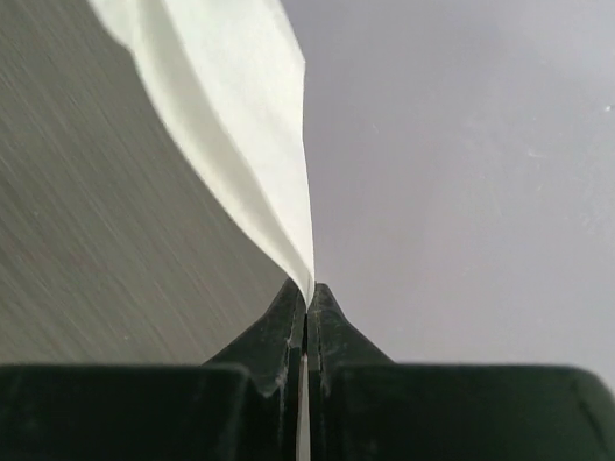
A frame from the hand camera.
pixel (537, 344) depth from viewpoint = 62.4 cm
pixel (475, 112) distance to camera = 50.4 cm
pixel (248, 272) camera range = 64.5 cm
pixel (118, 139) camera range = 52.4 cm
Euclidean distance pixel (472, 359) to pixel (118, 139) = 58.2 cm
